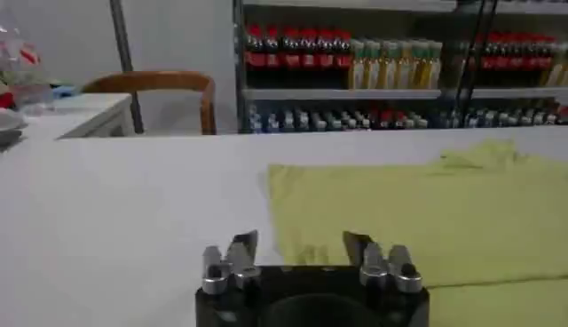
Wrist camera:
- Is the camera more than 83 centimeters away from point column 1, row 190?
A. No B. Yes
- A
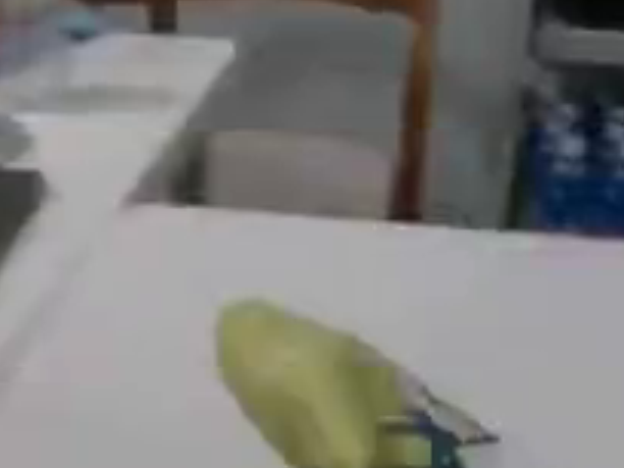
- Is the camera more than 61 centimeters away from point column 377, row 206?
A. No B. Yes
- B
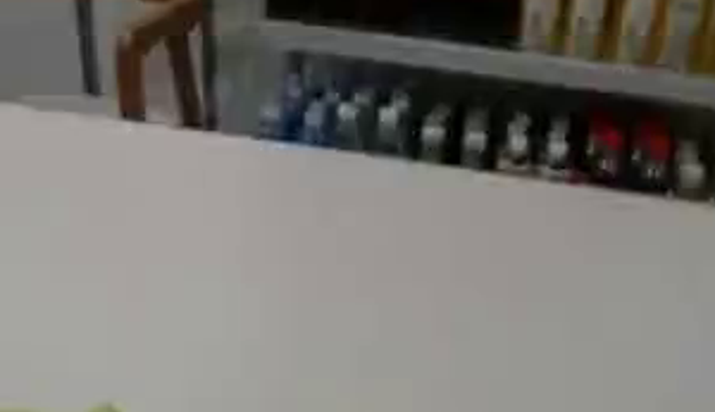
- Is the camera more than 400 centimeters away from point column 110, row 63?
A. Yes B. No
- B
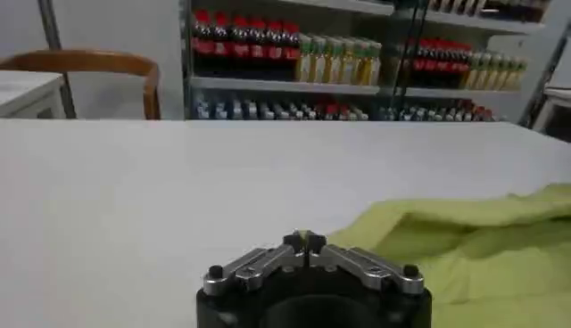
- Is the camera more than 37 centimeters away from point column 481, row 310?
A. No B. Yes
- A
